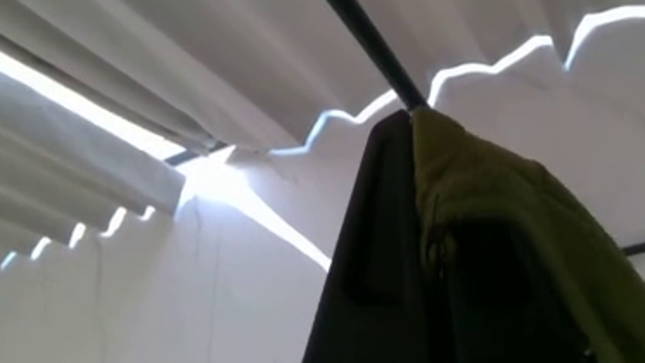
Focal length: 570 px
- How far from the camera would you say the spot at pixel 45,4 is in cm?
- 126 centimetres.
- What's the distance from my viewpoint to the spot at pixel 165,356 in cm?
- 166 centimetres.
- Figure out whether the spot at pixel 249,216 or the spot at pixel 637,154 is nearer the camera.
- The spot at pixel 637,154.
